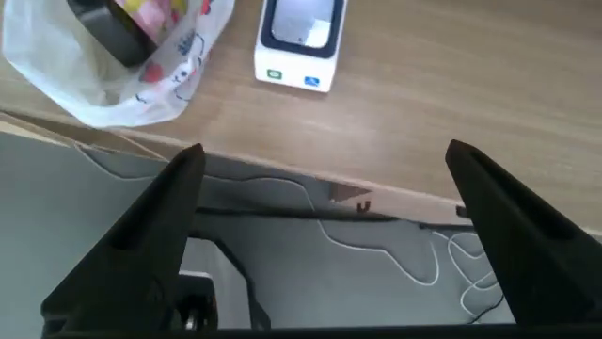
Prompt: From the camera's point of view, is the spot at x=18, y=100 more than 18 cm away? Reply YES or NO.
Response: YES

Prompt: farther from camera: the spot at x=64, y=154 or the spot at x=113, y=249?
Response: spot at x=64, y=154

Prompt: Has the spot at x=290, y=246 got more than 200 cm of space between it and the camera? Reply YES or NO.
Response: NO

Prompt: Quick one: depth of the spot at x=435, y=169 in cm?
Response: 39

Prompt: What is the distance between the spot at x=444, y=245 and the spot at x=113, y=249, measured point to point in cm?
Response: 124

